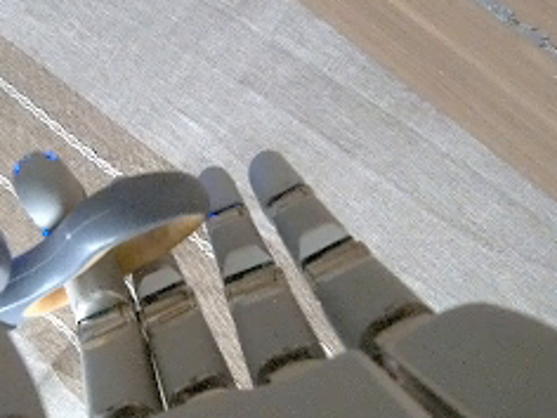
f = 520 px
Tell me how far into the scene the point at x=164, y=31 sits, measured from the camera. I need it in millimetres. Spell it out. Answer: Six hundred ninety-nine millimetres.
Does the point at x=440, y=93 lie beyond 1000 millimetres of the camera? Answer: No.
Can you estimate how far the point at x=256, y=114 is from the point at x=76, y=112 (millimetres)? Spell it out. Answer: Two hundred forty-nine millimetres.
More than 2000 millimetres between the camera and the point at x=76, y=112? Answer: No.
I want to know how far the point at x=239, y=168 is from the camera. I need it in millimetres. Spell it out. Answer: Six hundred eighty-nine millimetres.
